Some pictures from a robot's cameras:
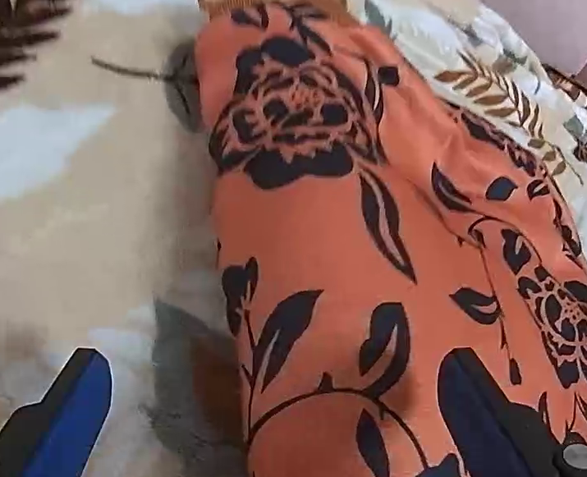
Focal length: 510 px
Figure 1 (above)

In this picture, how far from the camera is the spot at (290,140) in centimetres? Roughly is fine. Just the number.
16
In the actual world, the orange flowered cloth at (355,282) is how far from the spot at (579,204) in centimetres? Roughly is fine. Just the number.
39
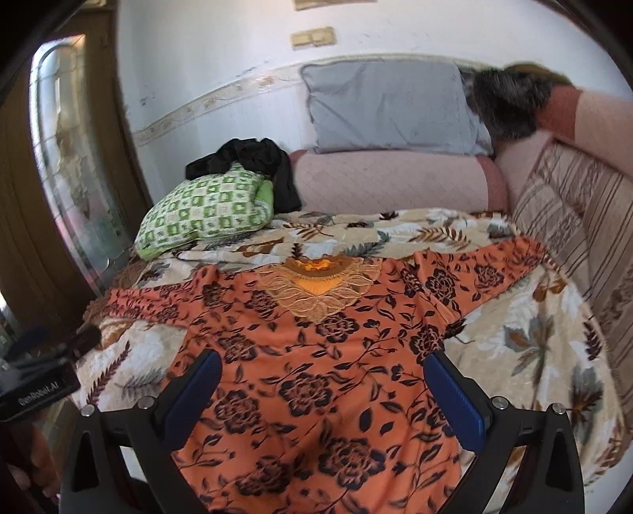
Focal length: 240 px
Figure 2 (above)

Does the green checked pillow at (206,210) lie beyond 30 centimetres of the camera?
Yes.
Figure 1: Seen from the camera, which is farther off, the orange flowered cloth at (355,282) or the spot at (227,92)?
spot at (227,92)
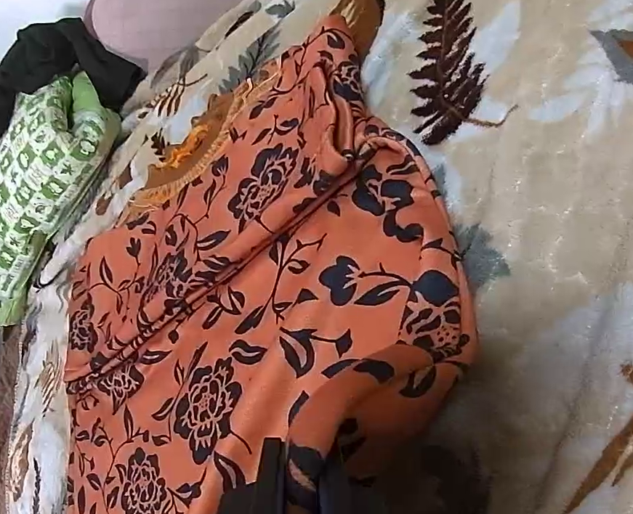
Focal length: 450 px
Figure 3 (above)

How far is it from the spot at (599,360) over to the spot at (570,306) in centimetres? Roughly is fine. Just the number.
3
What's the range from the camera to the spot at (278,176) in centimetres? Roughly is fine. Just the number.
34
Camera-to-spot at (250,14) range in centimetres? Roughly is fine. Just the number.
55
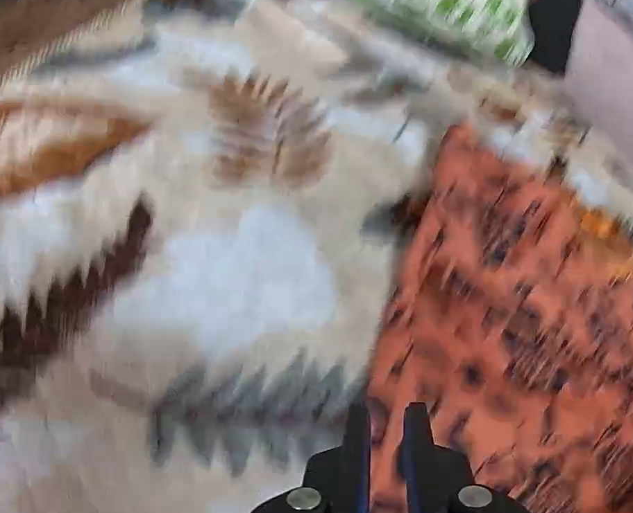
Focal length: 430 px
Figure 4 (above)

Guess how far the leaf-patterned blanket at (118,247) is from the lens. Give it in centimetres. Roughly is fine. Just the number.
25
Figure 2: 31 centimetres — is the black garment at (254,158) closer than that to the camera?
No.
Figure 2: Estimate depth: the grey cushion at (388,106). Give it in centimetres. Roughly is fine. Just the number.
65
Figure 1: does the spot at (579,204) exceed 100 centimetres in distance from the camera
No.
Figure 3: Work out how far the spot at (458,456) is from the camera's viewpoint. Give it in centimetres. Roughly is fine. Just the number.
18
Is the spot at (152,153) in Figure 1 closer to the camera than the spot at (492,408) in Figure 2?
No.
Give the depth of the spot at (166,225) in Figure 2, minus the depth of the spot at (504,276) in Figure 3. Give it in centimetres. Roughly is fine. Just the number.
45
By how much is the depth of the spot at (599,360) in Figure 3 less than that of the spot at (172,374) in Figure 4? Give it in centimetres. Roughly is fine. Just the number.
6
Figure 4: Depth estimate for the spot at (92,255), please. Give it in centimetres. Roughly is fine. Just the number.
24
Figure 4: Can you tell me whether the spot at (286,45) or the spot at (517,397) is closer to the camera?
spot at (517,397)
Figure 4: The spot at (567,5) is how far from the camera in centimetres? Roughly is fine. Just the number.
52
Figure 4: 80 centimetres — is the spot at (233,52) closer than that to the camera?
Yes.
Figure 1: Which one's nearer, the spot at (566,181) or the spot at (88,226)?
spot at (88,226)
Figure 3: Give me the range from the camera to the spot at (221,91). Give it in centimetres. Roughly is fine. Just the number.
49
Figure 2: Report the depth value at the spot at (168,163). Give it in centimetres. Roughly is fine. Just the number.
104
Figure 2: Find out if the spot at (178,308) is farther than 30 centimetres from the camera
Yes.
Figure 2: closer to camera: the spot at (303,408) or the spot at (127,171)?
spot at (303,408)
